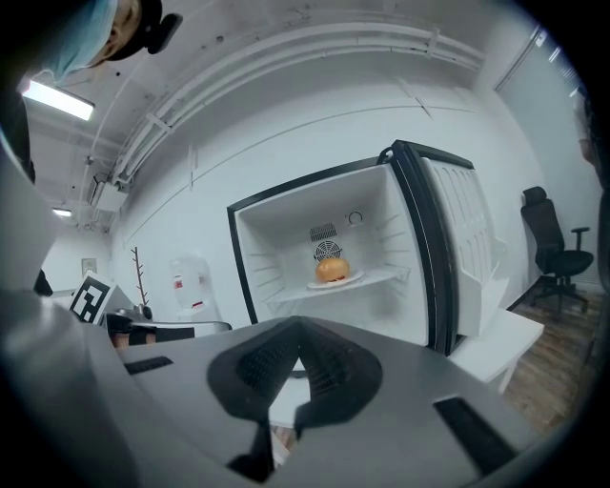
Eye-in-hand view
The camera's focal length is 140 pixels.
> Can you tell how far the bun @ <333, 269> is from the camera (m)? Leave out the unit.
0.362
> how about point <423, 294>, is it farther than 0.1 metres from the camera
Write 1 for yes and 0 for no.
1
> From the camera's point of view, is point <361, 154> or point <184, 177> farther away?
point <184, 177>
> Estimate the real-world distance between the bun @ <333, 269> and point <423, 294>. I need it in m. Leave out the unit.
0.215
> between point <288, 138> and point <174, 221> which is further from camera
point <174, 221>
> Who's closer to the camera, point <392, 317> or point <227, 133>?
point <392, 317>
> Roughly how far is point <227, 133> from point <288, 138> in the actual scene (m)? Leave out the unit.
0.741
